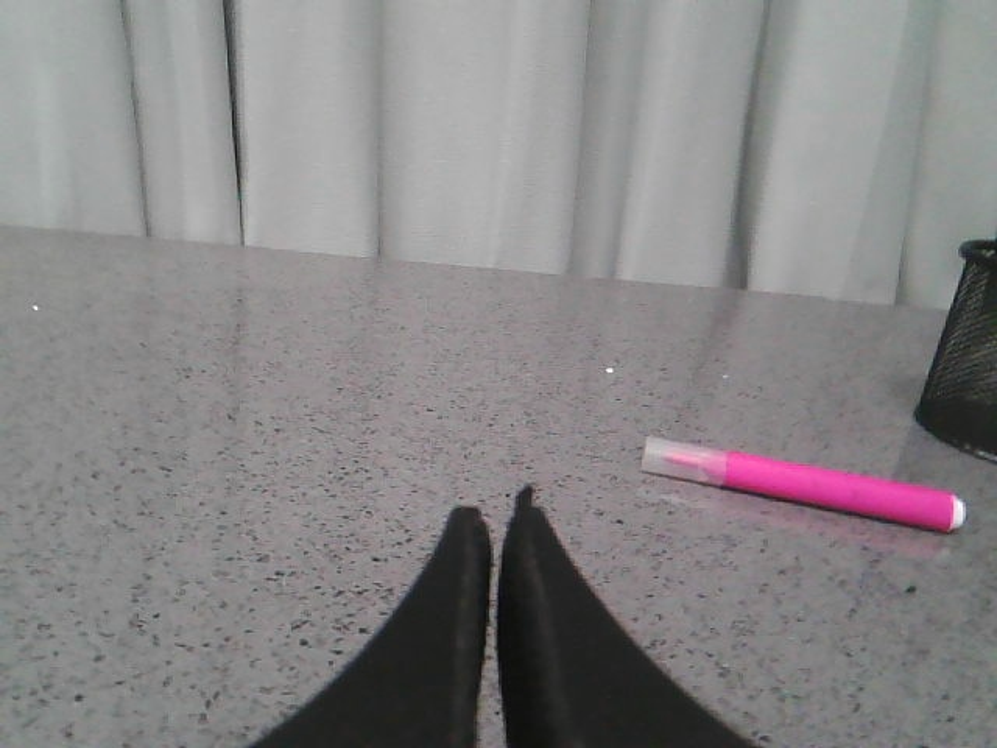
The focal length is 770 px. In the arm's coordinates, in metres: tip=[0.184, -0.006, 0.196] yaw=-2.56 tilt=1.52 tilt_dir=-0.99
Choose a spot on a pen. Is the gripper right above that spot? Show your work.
Pen: pixel (912, 505)
Going straight down, the gripper lands: below the picture
Error right in the picture ≈ 0.178 m
Error up in the picture ≈ 0.173 m
Picture right, in the arm's axes = (cos(yaw), sin(yaw)) = (cos(-2.56), sin(-2.56)) = (-0.836, -0.549)
Picture up, in the arm's axes = (-sin(yaw), cos(yaw)) = (0.549, -0.836)
Move = error right × picture right + error up × picture up = 0.178 × (-0.836, -0.549) + 0.173 × (0.549, -0.836) = (-0.054, -0.242) m
New position = tip + move = (0.184, -0.006) + (-0.054, -0.242) = (0.130, -0.248) m
Distance to move = √((-0.054)² + (-0.242)²) = 0.248 m
Lined up (within 0.02 m)? 0.248 ≥ 0.02, so no
